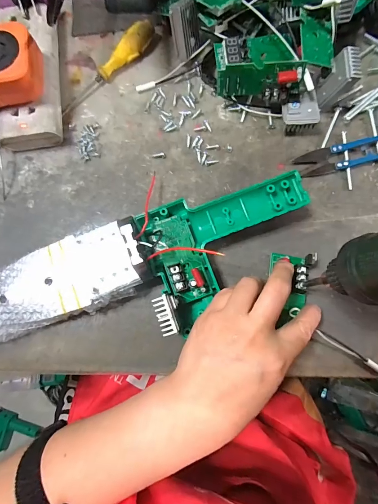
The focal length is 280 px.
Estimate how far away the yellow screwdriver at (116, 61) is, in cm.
30.7
